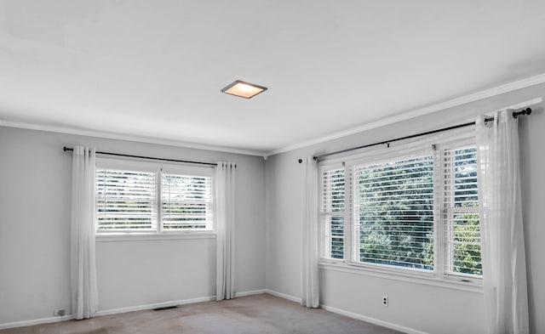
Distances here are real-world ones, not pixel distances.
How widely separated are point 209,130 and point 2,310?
10.7 ft

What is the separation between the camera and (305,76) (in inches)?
136

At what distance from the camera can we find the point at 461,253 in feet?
13.4

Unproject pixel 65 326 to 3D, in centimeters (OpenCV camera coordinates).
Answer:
(-243, 189, 484)

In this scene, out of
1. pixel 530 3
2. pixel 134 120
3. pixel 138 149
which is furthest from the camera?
pixel 138 149

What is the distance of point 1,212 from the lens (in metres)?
4.90

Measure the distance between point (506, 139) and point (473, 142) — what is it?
0.44m

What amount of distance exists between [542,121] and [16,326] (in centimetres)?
593

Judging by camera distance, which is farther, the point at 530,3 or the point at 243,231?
the point at 243,231

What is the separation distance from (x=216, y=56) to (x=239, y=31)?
449mm

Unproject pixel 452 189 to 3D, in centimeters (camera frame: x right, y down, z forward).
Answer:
(184, 24, 421)

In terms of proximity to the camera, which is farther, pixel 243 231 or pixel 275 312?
pixel 243 231

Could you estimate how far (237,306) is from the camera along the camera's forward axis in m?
5.95

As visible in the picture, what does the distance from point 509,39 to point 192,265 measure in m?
5.08

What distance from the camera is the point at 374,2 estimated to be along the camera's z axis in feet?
7.46

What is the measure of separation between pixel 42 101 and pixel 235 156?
331 cm

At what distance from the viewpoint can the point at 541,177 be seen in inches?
135

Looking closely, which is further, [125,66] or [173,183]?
[173,183]

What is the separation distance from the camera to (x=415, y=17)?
2441 millimetres

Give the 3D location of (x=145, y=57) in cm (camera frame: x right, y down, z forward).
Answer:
(-94, -81, 302)

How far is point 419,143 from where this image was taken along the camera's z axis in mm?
4547

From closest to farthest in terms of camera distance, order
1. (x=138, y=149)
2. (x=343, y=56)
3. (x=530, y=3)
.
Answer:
(x=530, y=3) < (x=343, y=56) < (x=138, y=149)

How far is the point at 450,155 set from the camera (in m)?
4.25
